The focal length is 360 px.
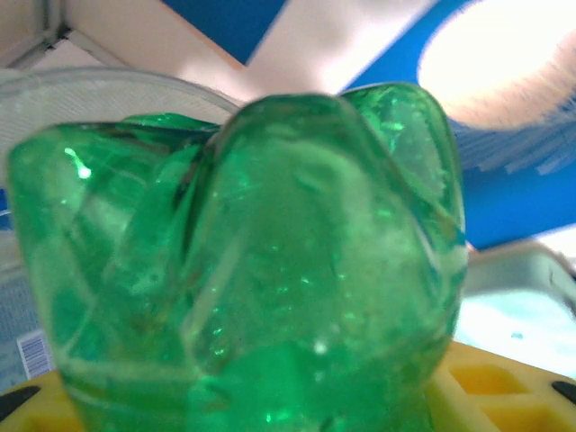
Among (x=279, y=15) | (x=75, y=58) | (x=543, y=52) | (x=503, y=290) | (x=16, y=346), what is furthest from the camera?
(x=503, y=290)

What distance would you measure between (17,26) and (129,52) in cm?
14.0

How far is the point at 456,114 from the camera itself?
1.524 ft

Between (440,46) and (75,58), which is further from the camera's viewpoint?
(75,58)

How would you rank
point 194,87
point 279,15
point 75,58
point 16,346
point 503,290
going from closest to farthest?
point 16,346, point 194,87, point 279,15, point 75,58, point 503,290

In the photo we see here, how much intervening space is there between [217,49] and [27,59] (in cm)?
26.7

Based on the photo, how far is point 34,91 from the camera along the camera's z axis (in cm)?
19.5

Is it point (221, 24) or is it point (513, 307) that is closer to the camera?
point (221, 24)

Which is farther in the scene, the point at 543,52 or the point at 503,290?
the point at 503,290

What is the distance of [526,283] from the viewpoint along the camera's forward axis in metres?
0.576

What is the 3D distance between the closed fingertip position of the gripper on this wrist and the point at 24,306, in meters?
0.178

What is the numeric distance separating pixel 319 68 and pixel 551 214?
1.387 feet

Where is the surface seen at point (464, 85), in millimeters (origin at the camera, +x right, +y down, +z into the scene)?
(217, -160, 431)

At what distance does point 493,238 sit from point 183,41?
61.0cm

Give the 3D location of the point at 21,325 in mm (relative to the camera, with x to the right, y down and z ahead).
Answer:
(-145, 59, 190)

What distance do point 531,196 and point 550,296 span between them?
16.8cm

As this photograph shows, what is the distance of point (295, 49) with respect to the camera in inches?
18.33

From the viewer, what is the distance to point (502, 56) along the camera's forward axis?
1.286ft

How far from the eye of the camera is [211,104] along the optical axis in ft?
0.880

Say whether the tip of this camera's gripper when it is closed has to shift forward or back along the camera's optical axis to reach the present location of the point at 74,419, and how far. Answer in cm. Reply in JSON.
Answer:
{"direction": "back", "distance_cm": 3.9}

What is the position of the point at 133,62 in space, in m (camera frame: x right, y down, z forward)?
(-0.248, -0.245, 0.561)

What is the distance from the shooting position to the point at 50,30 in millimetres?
512

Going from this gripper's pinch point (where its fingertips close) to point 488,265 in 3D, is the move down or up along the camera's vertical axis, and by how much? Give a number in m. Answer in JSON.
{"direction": "down", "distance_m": 0.060}

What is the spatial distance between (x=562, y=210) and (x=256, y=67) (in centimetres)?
50.7

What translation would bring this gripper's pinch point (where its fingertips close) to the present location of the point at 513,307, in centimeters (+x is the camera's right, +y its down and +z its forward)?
(38.6, 12.3, 51.0)

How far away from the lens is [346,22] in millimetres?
418

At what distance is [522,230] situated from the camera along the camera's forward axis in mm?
591
